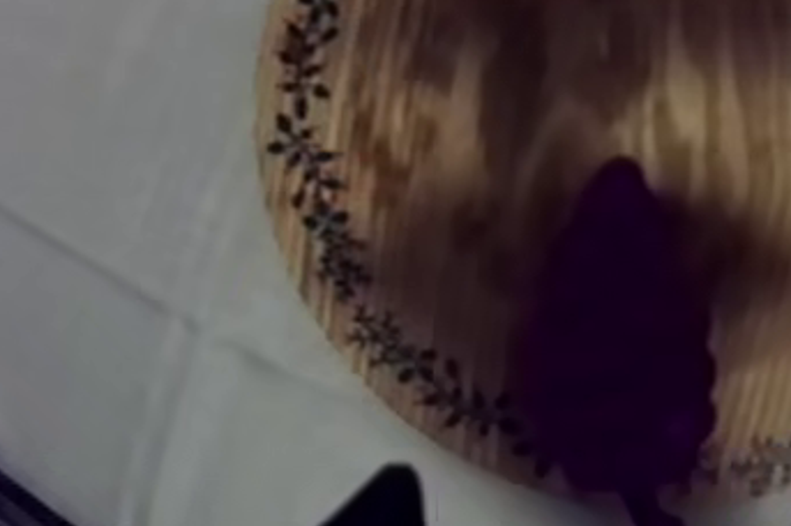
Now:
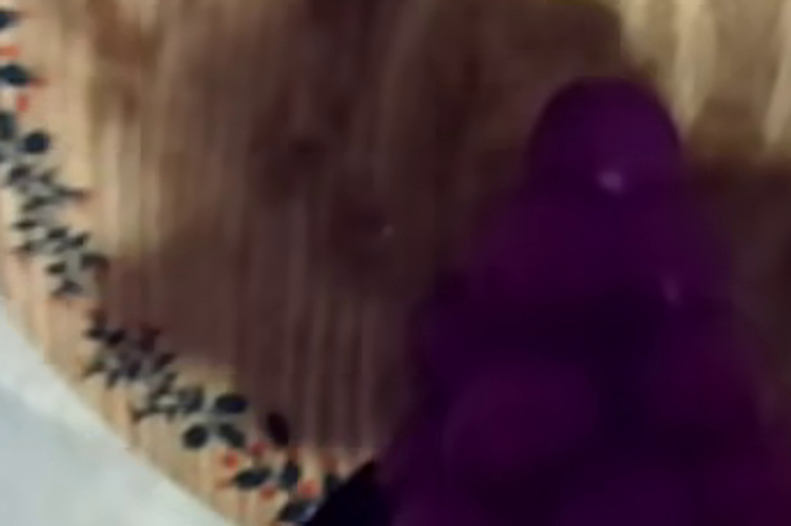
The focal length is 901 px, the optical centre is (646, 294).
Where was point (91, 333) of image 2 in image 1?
[355, 318]
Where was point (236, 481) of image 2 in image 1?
[424, 401]
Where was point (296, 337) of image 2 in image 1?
[468, 318]
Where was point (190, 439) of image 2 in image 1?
[402, 377]
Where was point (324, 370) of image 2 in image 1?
[481, 335]
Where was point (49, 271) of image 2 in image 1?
[337, 284]
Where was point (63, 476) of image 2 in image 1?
[311, 421]
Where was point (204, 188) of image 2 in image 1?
[427, 243]
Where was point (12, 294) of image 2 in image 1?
[312, 297]
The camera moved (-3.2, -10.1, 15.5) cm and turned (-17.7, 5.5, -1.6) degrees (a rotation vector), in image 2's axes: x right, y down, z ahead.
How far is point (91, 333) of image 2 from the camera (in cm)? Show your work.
Same point in image 1: (355, 318)
Lens distortion: too large to triangulate
Depth ≈ 15.1 cm
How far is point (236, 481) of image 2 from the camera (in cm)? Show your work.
Same point in image 1: (424, 401)
Lens distortion: too large to triangulate
Depth ≈ 16.5 cm
